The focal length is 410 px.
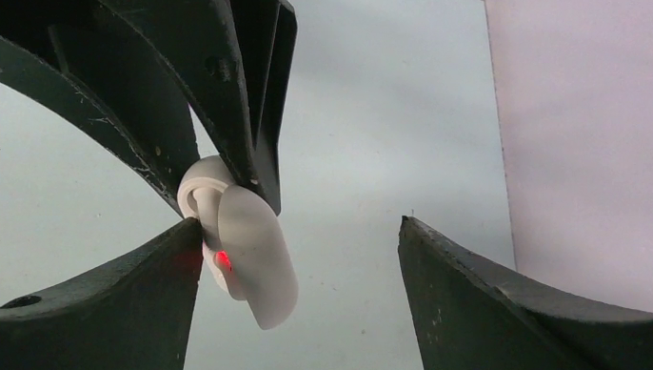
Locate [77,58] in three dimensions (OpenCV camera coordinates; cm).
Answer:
(-6.4, -3.2, 10.0)

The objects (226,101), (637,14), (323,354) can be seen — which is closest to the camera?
(226,101)

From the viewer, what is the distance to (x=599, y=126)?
51.6 cm

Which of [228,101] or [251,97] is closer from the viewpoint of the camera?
[228,101]

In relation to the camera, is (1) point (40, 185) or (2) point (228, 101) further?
(1) point (40, 185)

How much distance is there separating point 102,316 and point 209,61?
0.061 m

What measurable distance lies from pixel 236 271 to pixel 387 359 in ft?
1.234

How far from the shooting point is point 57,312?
0.204ft

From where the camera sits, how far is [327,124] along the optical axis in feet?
1.640

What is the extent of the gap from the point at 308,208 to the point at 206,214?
325 millimetres

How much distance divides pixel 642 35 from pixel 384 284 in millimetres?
411

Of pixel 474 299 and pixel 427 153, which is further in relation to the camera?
pixel 427 153

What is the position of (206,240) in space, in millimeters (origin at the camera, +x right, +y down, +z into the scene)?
(-43, 20, 143)

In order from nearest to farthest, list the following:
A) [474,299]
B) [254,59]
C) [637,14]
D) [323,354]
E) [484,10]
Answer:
[474,299]
[254,59]
[323,354]
[637,14]
[484,10]

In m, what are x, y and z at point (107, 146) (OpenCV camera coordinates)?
(-0.069, -0.012, 0.124)

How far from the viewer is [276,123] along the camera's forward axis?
15.8 centimetres

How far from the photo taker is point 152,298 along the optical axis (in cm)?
9.7

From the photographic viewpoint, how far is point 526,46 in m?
0.623

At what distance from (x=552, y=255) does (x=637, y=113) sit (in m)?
0.195

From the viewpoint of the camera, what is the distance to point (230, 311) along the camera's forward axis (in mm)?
397

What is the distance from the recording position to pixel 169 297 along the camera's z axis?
10.9 cm

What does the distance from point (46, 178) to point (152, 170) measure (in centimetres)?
28.9

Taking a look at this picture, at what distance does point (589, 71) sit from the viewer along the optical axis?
536 mm
